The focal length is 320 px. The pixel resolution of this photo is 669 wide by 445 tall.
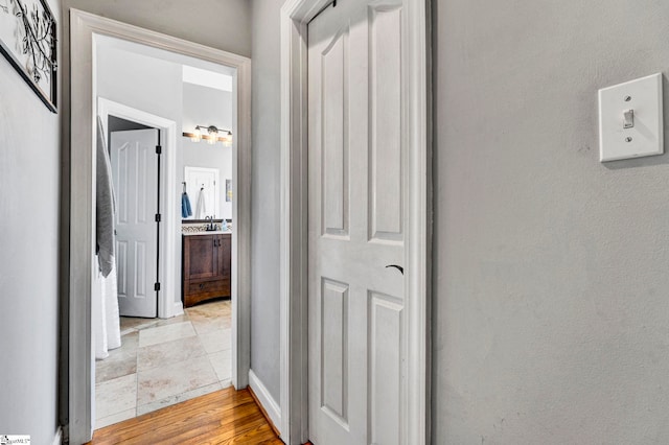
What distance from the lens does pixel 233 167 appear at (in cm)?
214

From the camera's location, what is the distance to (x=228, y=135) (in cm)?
475

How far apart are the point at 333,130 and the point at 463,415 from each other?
3.77 ft

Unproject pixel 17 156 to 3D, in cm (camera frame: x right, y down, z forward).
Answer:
(-101, -21, 101)

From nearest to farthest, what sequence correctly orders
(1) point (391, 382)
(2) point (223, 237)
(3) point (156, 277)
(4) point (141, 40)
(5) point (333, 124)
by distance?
(1) point (391, 382)
(5) point (333, 124)
(4) point (141, 40)
(3) point (156, 277)
(2) point (223, 237)

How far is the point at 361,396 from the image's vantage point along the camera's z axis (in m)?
1.28

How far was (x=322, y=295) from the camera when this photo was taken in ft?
5.00

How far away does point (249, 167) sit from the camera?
6.93 feet

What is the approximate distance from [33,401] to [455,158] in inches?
66.3

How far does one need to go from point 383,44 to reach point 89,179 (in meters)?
1.58

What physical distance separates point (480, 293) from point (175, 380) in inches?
89.1

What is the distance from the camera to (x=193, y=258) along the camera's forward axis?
3885mm

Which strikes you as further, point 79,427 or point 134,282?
point 134,282

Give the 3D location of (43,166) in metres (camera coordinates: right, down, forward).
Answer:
(-1.19, -0.23, 1.30)

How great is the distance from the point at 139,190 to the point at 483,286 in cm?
377

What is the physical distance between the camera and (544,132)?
61 cm

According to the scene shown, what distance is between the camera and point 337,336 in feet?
4.66

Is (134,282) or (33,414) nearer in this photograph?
(33,414)

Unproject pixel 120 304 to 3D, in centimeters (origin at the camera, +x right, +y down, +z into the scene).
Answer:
(-239, 92, 356)

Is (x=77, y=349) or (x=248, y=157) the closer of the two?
(x=77, y=349)

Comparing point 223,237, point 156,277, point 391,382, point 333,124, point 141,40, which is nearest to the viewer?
point 391,382

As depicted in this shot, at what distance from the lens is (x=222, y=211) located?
15.5 ft

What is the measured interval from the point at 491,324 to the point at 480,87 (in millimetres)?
528
